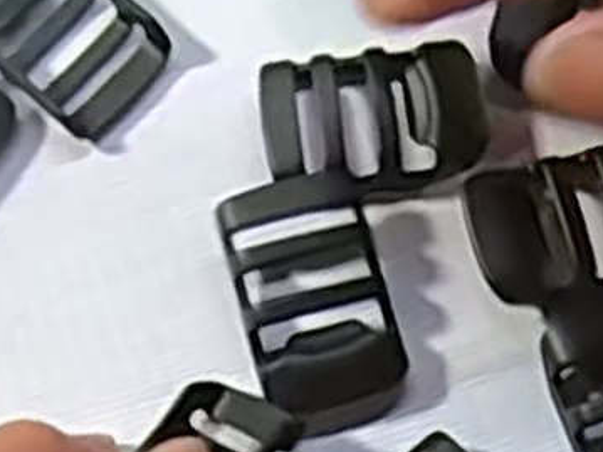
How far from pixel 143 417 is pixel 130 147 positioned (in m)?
0.050

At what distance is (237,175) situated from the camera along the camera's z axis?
234mm

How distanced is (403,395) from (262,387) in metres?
0.024

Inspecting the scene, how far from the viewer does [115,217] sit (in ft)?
0.766

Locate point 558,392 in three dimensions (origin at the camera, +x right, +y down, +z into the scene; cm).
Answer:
(4.3, 2.8, 21.9)

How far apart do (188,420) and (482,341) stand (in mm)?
52

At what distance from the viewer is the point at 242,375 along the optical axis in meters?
0.221

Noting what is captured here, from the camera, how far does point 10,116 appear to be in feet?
0.781

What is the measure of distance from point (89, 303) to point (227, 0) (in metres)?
0.062

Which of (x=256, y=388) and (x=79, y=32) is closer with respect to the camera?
(x=256, y=388)

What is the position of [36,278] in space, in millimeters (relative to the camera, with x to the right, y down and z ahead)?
(-47, 9, 231)

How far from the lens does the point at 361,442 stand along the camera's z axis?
0.718ft

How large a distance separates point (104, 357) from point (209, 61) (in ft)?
0.189

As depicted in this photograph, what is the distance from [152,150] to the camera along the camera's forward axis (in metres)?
0.237

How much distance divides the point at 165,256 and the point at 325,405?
0.039 metres

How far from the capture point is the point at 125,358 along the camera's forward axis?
225 millimetres

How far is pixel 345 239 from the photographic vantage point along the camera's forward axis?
226 mm

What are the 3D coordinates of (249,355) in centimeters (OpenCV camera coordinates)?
(-0.9, 2.2, 22.2)

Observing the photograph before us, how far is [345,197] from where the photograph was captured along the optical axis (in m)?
0.225
